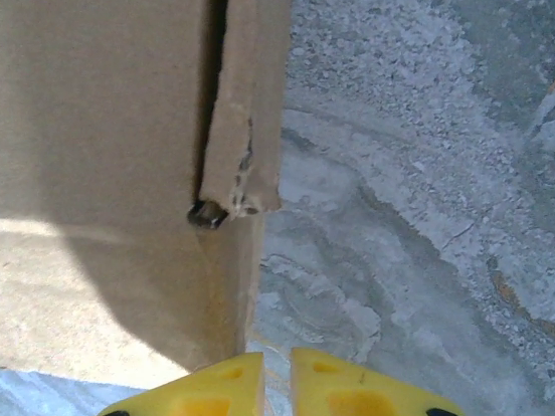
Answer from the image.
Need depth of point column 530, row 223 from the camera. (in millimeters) 108 millimeters, roughly.
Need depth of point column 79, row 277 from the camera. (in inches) 3.3 inches or so.
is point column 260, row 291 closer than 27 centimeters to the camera yep
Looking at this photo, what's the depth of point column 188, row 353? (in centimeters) It's about 9.3 centimeters away.
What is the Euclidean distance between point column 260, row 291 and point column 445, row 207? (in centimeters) approx 5.9 centimeters
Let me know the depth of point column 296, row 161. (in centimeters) The depth is 11.7 centimeters.
